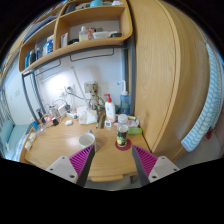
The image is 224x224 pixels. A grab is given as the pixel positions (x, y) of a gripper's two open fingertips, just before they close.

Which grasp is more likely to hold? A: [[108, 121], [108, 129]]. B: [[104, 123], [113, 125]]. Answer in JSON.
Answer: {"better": "B", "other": "blocked"}

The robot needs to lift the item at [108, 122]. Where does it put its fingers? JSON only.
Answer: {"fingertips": [[103, 123], [114, 126]]}

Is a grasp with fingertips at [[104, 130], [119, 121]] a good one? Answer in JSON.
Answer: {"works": false, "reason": "finger_hits_object"}

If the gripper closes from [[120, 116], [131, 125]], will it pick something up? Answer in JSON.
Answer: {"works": true}

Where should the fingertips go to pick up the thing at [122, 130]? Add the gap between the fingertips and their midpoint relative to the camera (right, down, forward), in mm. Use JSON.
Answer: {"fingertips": [[115, 123], [129, 123]], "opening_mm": 60, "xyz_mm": [44, 50, 368]}

